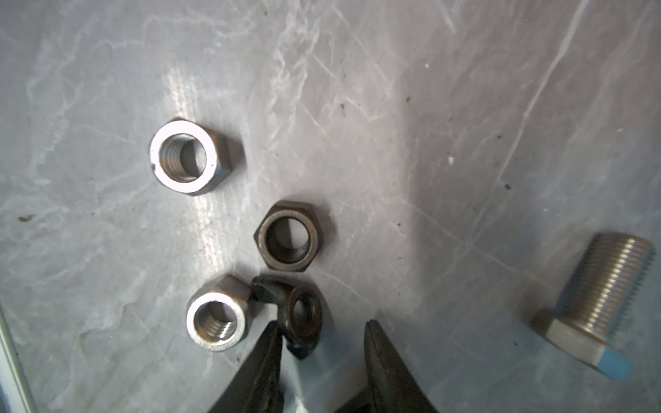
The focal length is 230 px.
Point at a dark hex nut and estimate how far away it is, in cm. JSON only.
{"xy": [283, 258], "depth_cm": 9.0}
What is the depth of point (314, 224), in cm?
8.6
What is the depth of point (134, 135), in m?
0.093
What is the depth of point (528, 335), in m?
0.107
